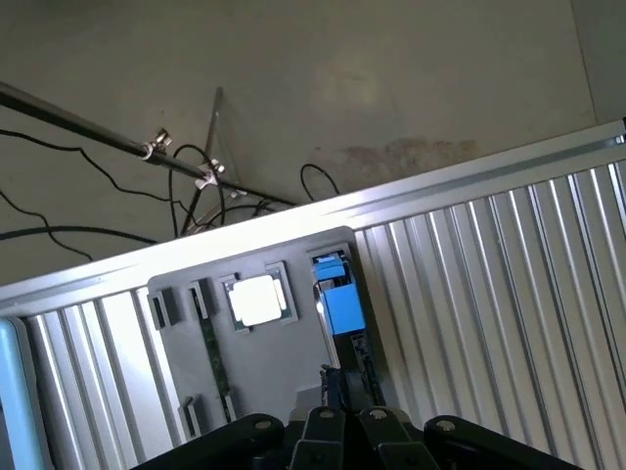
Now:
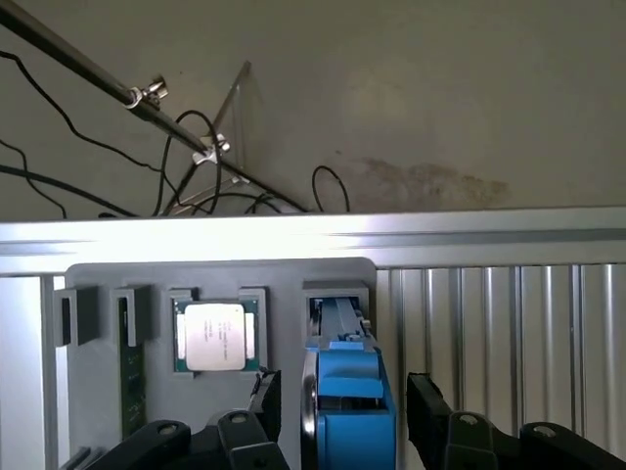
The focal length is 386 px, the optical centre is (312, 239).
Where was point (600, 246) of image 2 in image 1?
[501, 179]
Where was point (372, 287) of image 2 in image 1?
[351, 243]
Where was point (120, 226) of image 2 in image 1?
[175, 244]
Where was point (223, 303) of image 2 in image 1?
[257, 277]
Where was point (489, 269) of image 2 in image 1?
[431, 213]
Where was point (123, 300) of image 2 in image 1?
[193, 289]
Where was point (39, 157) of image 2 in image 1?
[57, 216]
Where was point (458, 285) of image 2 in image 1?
[412, 228]
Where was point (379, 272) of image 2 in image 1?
[356, 233]
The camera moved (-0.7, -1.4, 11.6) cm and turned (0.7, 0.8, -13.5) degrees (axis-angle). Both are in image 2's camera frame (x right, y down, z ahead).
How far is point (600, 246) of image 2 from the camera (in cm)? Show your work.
Same point in image 1: (501, 179)
Lens distortion: small
With the camera's turn undone = (501, 179) rotated by (-0.7, -0.8, 13.5) degrees = (502, 229)
Disparity in x = 502 - 600 = -98 px
Pixels from centre = 502 - 312 = 190 px
Depth = (focal length × move right - pixels from centre × move ahead) / disparity = (386 × (-0.7) - 190 × 11.6) / (-98) = (-270.2 - 2204) / (-98) = -2474.2 / (-98) = 25.2 cm
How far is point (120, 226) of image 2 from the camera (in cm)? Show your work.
Same point in image 1: (175, 244)
Lens distortion: small
With the camera's turn undone = (175, 244) rotated by (-0.7, -0.8, 13.5) degrees = (171, 216)
Disparity in x = 171 - 120 = 51 px
Pixels from centre = 171 - 312 = -141 px
Depth = (focal length × move right - pixels from centre × move ahead) / disparity = (386 × (-0.7) - (-141) × 11.6) / 51 = (-270.2 - (-1635.6)) / 51 = 1365.4 / 51 = 26.8 cm
